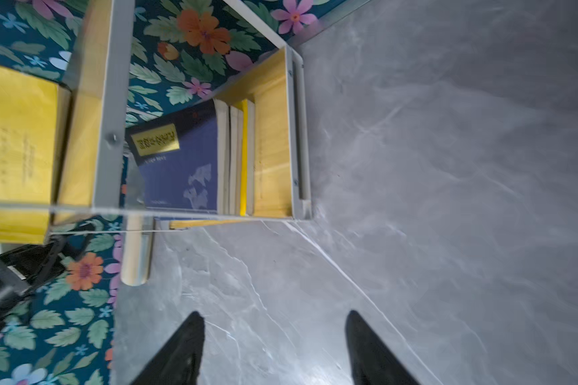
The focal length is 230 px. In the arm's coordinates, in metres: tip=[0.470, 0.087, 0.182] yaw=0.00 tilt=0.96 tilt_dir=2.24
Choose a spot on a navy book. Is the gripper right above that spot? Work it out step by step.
Navy book: pixel (180, 144)
Spot straight below the gripper: (384, 281)
Offset right in the image ≈ -0.209 m
Offset up in the image ≈ 0.159 m
Image right, in the arm's axes = (cos(yaw), sin(yaw)) = (cos(0.00), sin(0.00)) = (1.000, 0.000)
Image up, in the arm's axes = (-sin(yaw), cos(yaw)) = (0.000, 1.000)
Move = offset right * image right + offset up * image up = -0.209 * (1.000, 0.000) + 0.159 * (0.000, 1.000) = (-0.209, 0.159) m
Target = tip + move = (0.470, 0.087) + (-0.209, 0.159) = (0.261, 0.246) m
Length of the move = sqrt((-0.209)^2 + 0.159^2) = 0.263 m
Lined up (within 0.02 m)? 0.263 >= 0.02, so no
